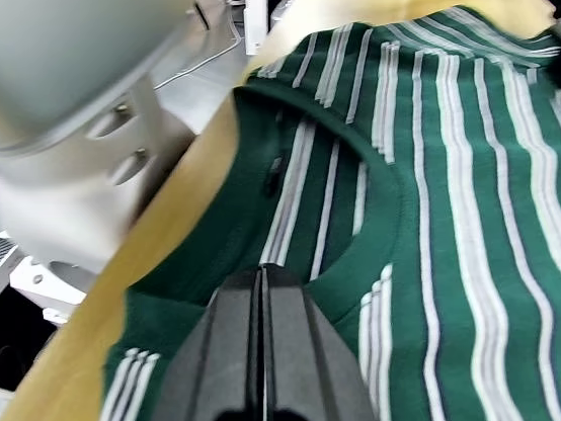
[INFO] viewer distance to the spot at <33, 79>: 3 inches
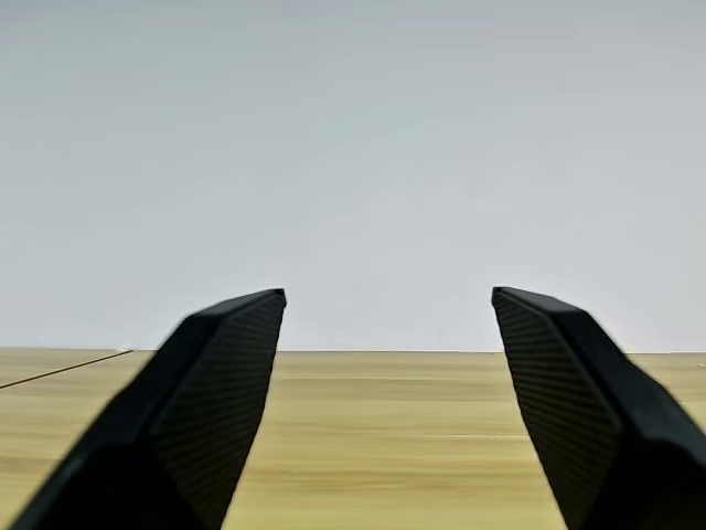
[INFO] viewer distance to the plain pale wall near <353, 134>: 23 inches
